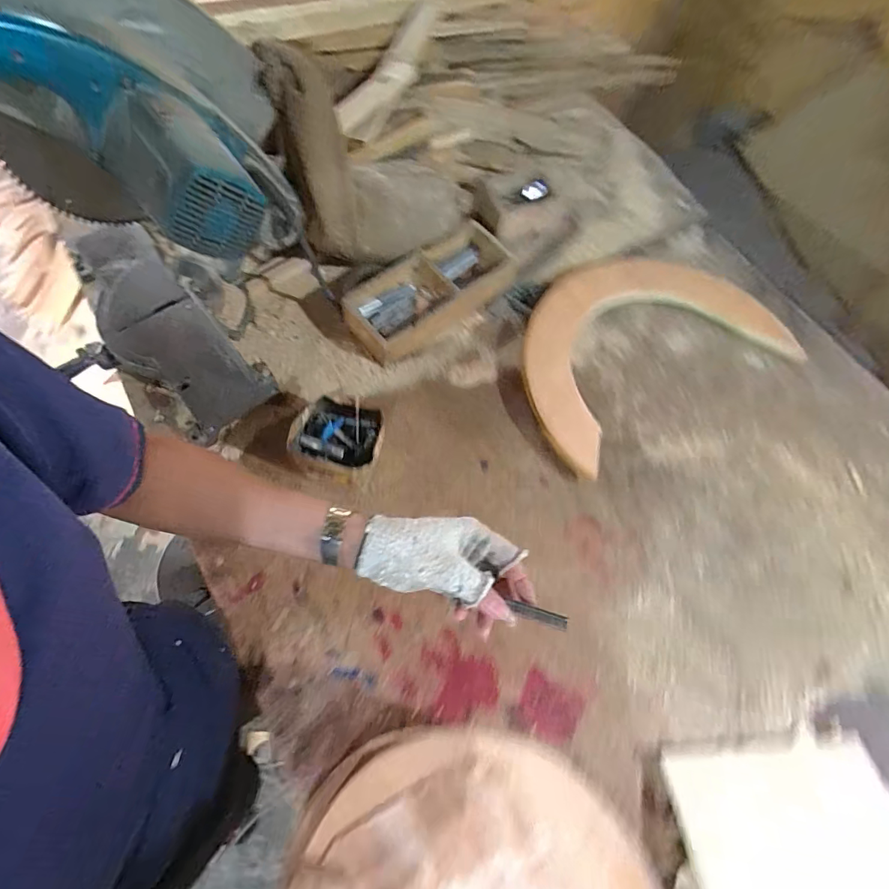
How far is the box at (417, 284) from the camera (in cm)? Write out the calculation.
Opposite edges: (353, 339), (506, 249)
Actual span ≈ 30.9 cm
Span in the image = √((506 − 353)² + (339 − 249)²) = 178 px
Focal length ≈ 460 px
Depth = focal length × actual span / span in the image = 460 × 30.9 / 178 = 79.9 cm
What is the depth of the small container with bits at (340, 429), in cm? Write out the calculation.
Opposite edges: (293, 422), (379, 446)
Actual span ≈ 13.5 cm
Span in the image = √((379 − 293)² + (446 − 422)²) = 89 px
Depth = focal length × actual span / span in the image = 460 × 13.5 / 89 = 69.8 cm
